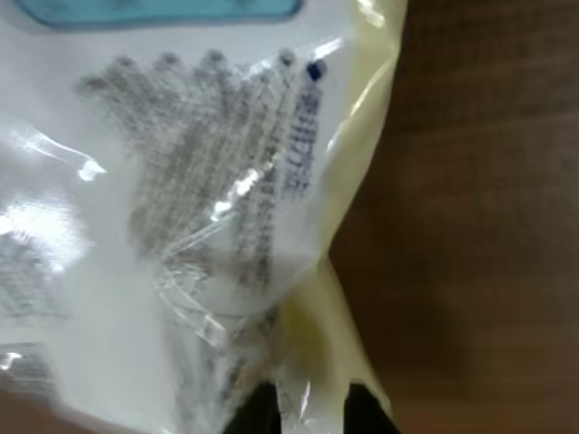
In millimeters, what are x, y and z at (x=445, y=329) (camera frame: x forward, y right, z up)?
(144, 48, -35)

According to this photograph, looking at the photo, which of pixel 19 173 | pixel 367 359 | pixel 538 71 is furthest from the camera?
pixel 367 359

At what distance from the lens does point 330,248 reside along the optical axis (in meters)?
0.128

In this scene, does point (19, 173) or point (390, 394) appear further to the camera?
point (390, 394)

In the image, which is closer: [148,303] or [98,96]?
[98,96]

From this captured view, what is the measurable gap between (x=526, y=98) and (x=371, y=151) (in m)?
0.033

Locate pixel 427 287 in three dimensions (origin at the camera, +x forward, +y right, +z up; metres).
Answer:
(0.133, 0.039, -0.020)

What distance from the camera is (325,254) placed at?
0.125 meters

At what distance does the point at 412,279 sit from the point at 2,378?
6.72 inches

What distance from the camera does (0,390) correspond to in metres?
0.203

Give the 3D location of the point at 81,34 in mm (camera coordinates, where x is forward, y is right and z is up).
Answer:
(96, -41, 36)

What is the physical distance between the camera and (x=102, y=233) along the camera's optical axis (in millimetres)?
121

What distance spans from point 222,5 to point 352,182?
0.046 m

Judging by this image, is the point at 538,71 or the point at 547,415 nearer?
the point at 538,71

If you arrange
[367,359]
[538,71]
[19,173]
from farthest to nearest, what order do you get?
1. [367,359]
2. [19,173]
3. [538,71]

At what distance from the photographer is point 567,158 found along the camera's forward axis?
0.103 metres

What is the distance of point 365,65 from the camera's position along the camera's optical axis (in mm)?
91

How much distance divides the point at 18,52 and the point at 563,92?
0.364 feet

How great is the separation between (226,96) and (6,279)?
0.087m

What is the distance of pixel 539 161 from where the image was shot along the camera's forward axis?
10.4 cm

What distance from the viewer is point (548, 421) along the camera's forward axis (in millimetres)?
171

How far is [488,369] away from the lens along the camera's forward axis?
0.154 m

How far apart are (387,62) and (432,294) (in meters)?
0.071
